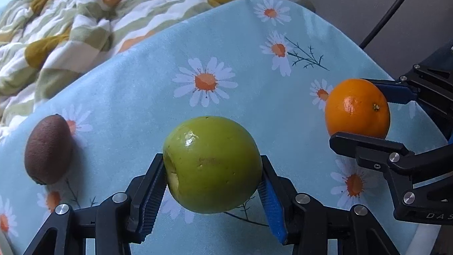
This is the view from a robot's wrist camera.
Q: Estimate how far the green apple seen at column 212, row 160 lies from the brown kiwi seen at column 49, row 144 in the physical scene. Use millimetres. Tell me briefly.
A: Estimated: 143 mm.
Q: how wide the green apple seen at column 212, row 160 is? Use millimetres. Tell me briefly.
A: Roughly 46 mm.
Q: Camera distance of the brown kiwi? Use millimetres. Tell me briefly.
A: About 130 mm.
Q: Which has the lower depth value, the green apple seen at column 212, row 160 or the daisy cloth? Answer in a sentence.
A: The green apple is nearer.
